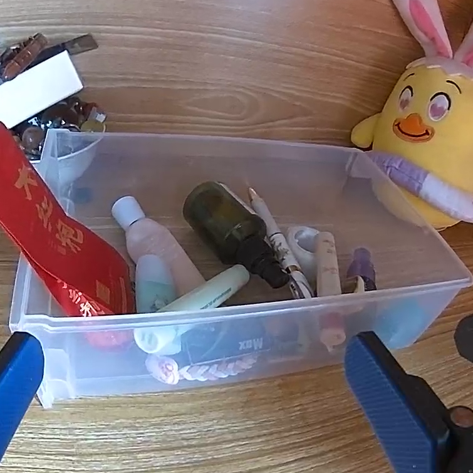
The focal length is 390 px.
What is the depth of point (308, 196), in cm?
32.7
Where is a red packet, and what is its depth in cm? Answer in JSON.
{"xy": [51, 232], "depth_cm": 17.8}
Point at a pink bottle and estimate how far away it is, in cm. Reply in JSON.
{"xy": [155, 241], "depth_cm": 25.9}
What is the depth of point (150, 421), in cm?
18.2
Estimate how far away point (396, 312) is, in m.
0.190
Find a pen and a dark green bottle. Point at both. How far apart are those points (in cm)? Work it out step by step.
Pen: at (274, 232), depth: about 27.1 cm
Dark green bottle: at (227, 219), depth: about 25.3 cm
Gap across the image: about 3.6 cm
Depth gap = 27.1 - 25.3 = 1.8 cm
Distance = sqrt(gap across the image^2 + depth gap^2) = sqrt(3.6^2 + 1.8^2) = 4.0 cm
